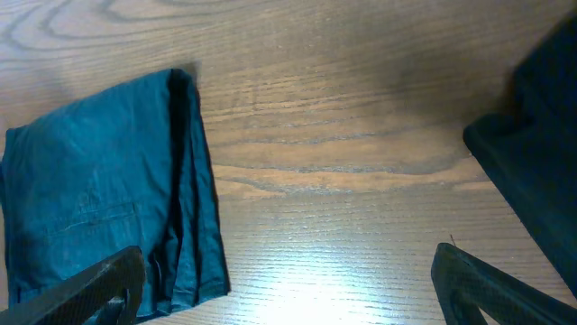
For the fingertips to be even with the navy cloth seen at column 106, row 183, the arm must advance 21.7 cm.
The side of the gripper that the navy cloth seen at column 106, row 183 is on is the left.
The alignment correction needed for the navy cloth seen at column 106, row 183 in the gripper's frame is 20.5 cm left and 8.9 cm down.
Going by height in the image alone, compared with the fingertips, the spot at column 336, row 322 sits lower.
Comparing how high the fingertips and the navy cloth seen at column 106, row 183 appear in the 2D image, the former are lower.
